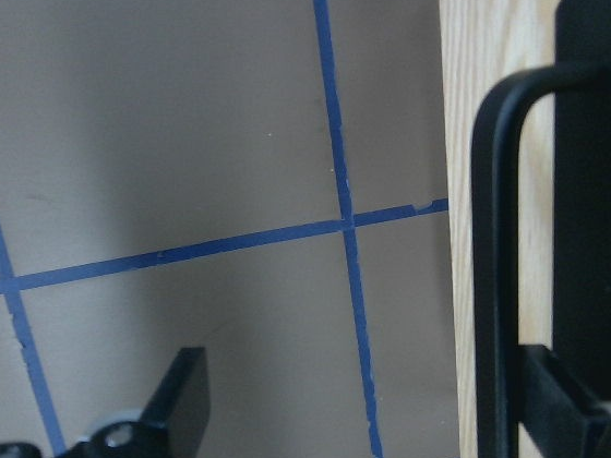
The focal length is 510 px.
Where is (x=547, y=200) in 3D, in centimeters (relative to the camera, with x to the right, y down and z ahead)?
(8.4, -1.0, 17.3)

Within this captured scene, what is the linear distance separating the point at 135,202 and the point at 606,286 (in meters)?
0.29

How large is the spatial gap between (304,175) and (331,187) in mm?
22

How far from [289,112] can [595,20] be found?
23.8 cm

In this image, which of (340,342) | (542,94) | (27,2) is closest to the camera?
(542,94)

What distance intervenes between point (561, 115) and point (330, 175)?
0.23 m

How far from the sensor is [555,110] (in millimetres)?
156

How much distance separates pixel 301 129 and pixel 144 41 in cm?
11.7

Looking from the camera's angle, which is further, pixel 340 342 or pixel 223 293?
pixel 340 342

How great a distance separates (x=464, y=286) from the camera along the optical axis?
25.9 cm

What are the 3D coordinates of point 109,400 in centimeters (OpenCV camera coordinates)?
(-13.9, 12.2, 36.0)

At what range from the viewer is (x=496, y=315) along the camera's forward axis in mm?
125

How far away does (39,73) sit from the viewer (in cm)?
32.1

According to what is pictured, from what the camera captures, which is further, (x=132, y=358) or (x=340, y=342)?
(x=340, y=342)

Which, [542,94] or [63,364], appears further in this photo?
[63,364]

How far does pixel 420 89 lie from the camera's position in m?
0.38

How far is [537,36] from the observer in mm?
175

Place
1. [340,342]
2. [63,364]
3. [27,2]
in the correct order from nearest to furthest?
[27,2] < [63,364] < [340,342]

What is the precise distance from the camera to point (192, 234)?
1.166ft

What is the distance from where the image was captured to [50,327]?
0.34 m

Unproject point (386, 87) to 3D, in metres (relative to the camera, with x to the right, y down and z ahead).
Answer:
(0.059, -0.103, 0.370)

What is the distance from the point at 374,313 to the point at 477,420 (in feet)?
0.84

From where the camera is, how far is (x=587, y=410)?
0.10 metres
